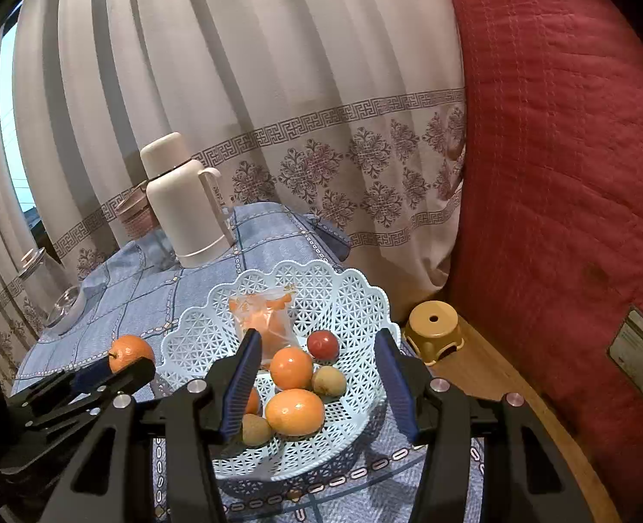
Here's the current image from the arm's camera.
Of the spot at column 468, row 346 and the spot at column 370, row 81, the one with the larger depth is the spot at column 468, row 346.
When the spot at column 264, row 131 and the spot at column 450, row 220 are compared by distance to the camera, the closer is the spot at column 264, row 131.
As the crow flies, the spot at column 409, row 296 to the spot at column 370, row 81 is 0.78 m.
Out of the spot at column 445, row 124 and the spot at column 409, row 296, the one further from the camera is the spot at column 409, row 296.
The spot at column 365, row 87 lies at roughly 0.61 m from the camera.
Taking depth into account, the spot at column 264, row 131 and the spot at column 450, row 220 are 0.71 m apart.
